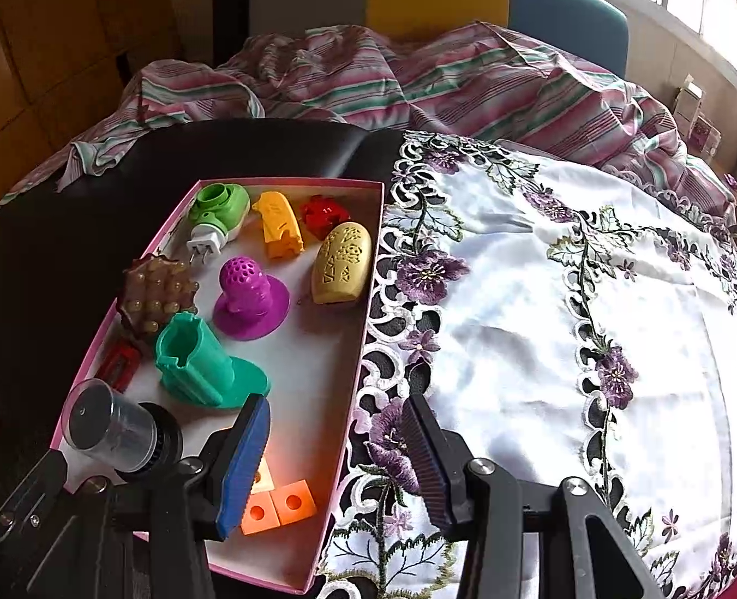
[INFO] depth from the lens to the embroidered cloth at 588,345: 23.3 cm
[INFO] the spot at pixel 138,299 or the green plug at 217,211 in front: the spot at pixel 138,299
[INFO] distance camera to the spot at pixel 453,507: 6.6 cm
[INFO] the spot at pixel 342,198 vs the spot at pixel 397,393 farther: the spot at pixel 342,198
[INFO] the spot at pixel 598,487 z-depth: 16.1 cm
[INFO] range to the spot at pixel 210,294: 24.2 cm
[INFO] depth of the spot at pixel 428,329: 22.9 cm
